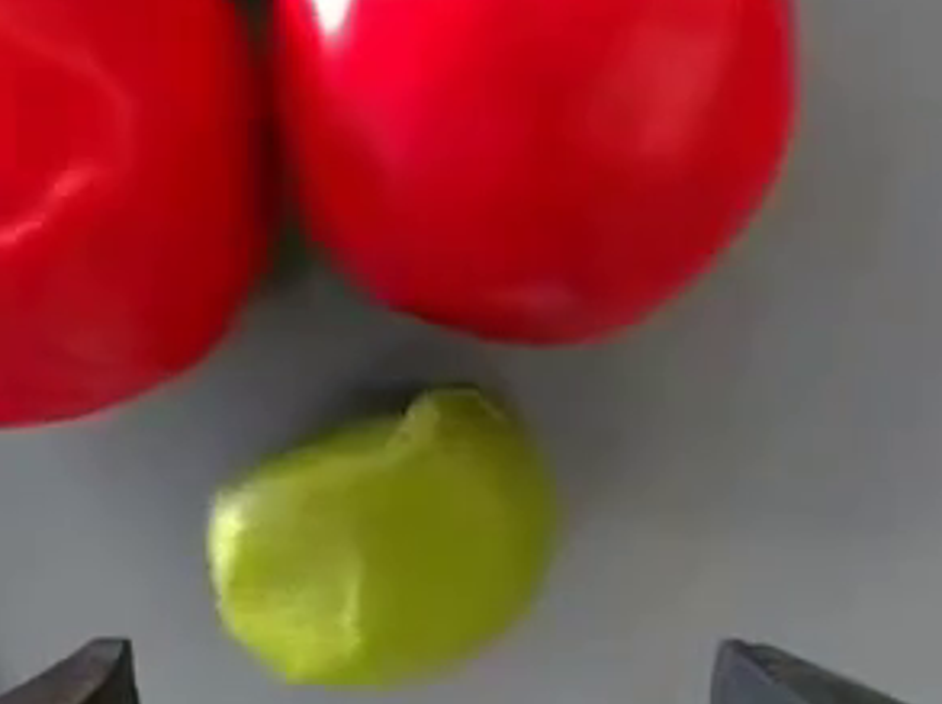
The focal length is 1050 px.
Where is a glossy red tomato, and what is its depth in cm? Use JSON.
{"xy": [535, 85], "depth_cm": 11.1}
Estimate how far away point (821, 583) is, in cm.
17.8
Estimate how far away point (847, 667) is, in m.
0.18
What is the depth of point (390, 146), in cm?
11.8
